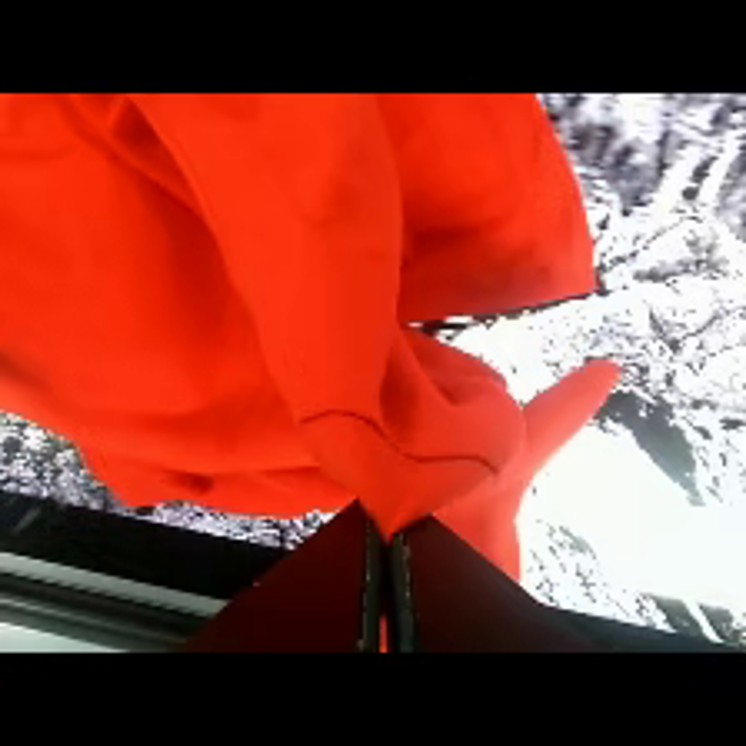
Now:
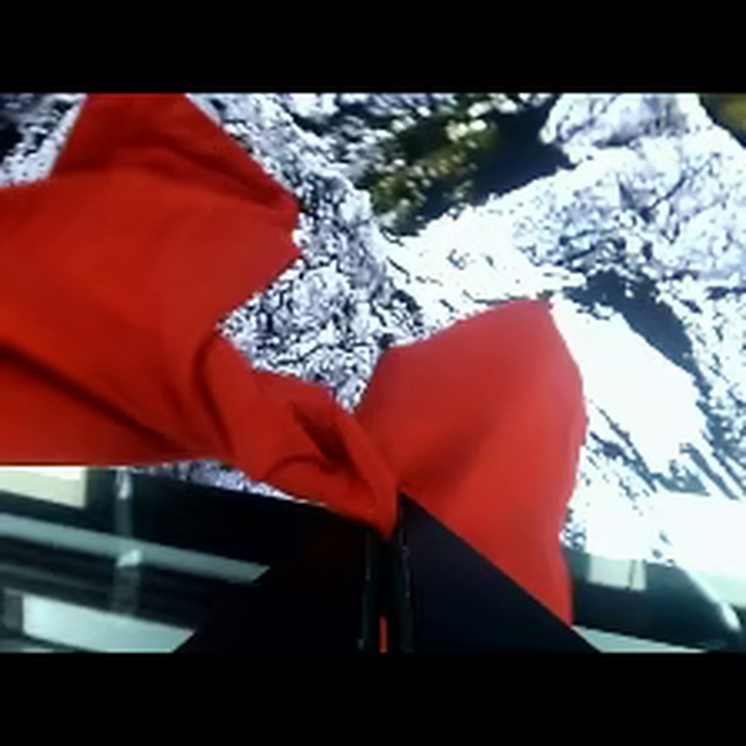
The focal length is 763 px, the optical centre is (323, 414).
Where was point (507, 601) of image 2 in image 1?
on the gripper
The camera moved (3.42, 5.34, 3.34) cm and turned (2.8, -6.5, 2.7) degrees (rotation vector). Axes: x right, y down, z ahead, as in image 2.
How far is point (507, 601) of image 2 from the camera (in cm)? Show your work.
In image 1: it moves with the camera, so can't triangulate
Depth ≈ 11.9 cm
